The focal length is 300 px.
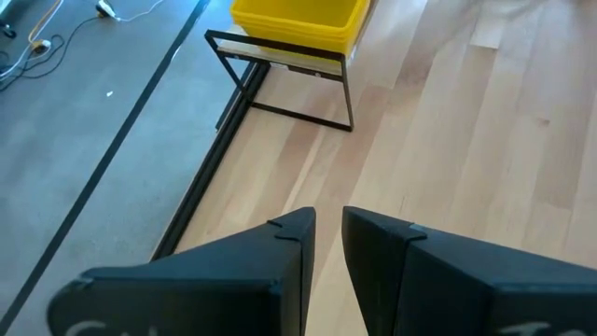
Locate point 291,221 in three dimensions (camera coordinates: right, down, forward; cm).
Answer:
(-0.3, 1.5, 8.9)

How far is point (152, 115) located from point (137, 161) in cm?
29.6

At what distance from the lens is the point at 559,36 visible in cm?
49.5

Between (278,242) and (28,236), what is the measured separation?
220.3 centimetres

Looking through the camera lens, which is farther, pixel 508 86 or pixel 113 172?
pixel 113 172

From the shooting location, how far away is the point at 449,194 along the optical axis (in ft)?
1.47

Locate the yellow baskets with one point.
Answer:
(298, 21)

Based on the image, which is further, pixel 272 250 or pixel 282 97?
pixel 282 97

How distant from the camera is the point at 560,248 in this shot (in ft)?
1.29

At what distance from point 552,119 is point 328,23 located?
1.203 ft

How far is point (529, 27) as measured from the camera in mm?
513

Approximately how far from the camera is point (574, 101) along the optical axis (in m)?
0.46

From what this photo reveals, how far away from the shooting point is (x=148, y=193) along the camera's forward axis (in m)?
1.59

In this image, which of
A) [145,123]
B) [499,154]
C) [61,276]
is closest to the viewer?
[499,154]

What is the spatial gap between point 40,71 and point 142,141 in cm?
123.0

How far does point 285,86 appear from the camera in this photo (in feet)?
1.91

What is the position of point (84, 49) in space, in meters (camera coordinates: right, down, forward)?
(-1.582, -0.876, 2.180)

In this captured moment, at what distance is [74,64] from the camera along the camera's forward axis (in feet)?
7.03
